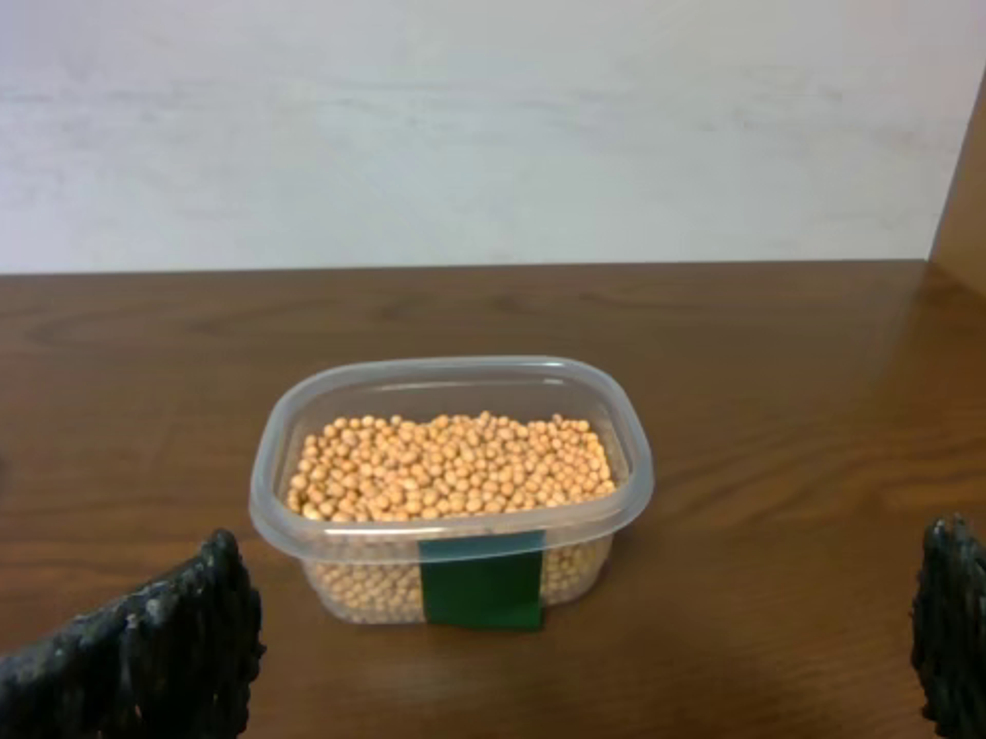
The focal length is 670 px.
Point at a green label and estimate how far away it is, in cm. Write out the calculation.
Position in the image: (481, 588)
Edge pixels: (422, 580), (539, 580)
Size in pixels = 539 - 422 = 117 px
True size ≈ 4.5 cm
Depth = focal length × true size / size in pixels = 670 × 4.5 / 117 = 25.8 cm
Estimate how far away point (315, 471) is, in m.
0.271
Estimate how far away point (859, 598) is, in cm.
30.4
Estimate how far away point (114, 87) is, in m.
0.486
